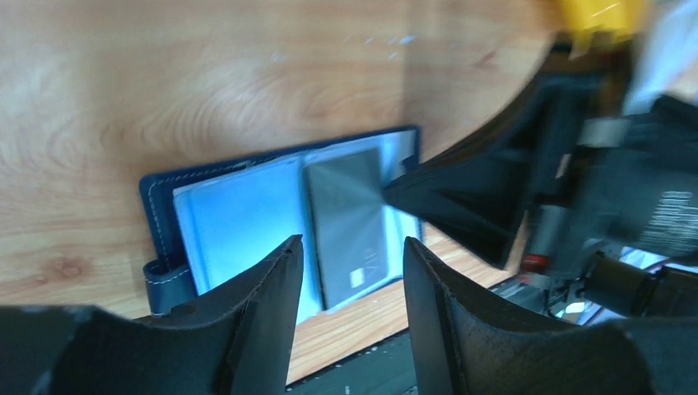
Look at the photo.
Q: camera to the spot at pixel 35,129 distance pls
I need it in centimeters. A rough figure will do.
A: 12
Q: Depth of the spot at pixel 346,262 from the viewer, in centimeters? A rough figure will do.
A: 21
Q: In this picture, how far from the camera is the spot at pixel 537,262, in centimeters? A rough figure will do.
A: 16
Q: What's the length of the vector from the spot at pixel 237,315 to the spot at pixel 258,67, in centimeters? A rough figure will do.
A: 13
Q: Please report how much more distance separates the camera from the spot at pixel 412,197 than from the spot at pixel 237,315. I need it in centimeters. A rough figure will do.
A: 13
